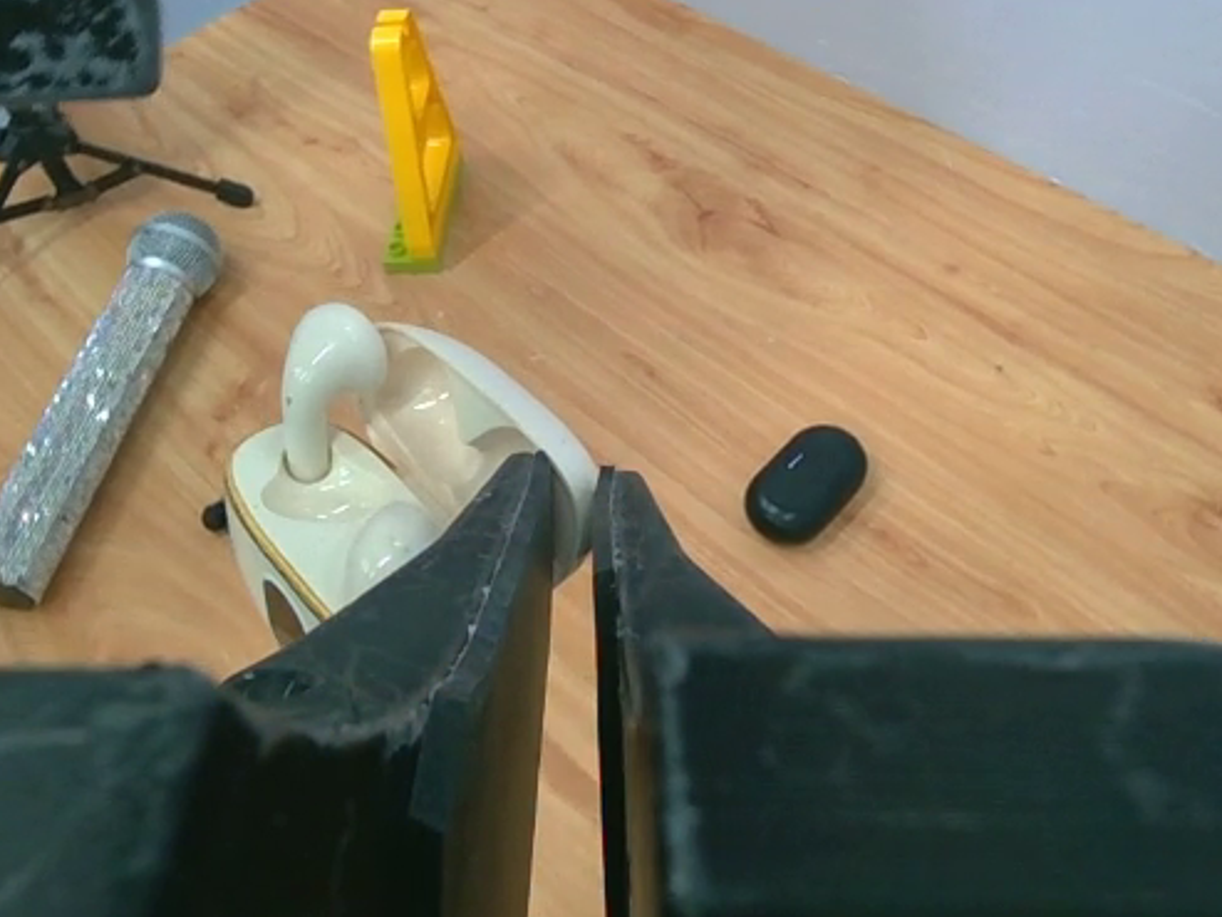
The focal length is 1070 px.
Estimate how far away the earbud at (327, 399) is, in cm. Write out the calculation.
Real size ≈ 2.6 cm
Endpoints: (307, 482), (351, 307)
Apparent size = √((351 - 307)² + (482 - 307)²) = 180 px
Distance from the camera = focal length · real size / apparent size = 1070 · 2.6 / 180 = 15.5 cm
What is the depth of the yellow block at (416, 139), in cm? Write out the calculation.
Real size ≈ 14.2 cm
Endpoints: (408, 11), (426, 271)
Apparent size = √((426 - 408)² + (271 - 11)²) = 261 px
Distance from the camera = focal length · real size / apparent size = 1070 · 14.2 / 261 = 58.2 cm
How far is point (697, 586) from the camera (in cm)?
9.8
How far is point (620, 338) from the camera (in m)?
0.577
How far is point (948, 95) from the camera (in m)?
0.647
